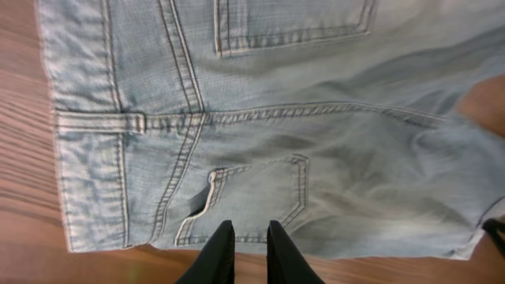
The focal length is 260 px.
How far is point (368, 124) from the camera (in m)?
0.27
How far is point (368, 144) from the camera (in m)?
0.28
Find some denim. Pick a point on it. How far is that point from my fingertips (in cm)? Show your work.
Where the fingertips would meet: pixel (250, 233), depth: about 9.5 cm
Denim: pixel (253, 113), depth: about 24.1 cm
Forward = object depth - fingertip depth = 24.1 - 9.5 = 14.6 cm
Right of the fingertips: about 0.1 cm
Down from the fingertips: about -6.1 cm
Total distance = sqrt(forward^2 + right^2 + down^2) = sqrt(14.6^2 + 0.1^2 + (-6.1)^2) = 15.8 cm
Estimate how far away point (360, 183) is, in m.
0.31
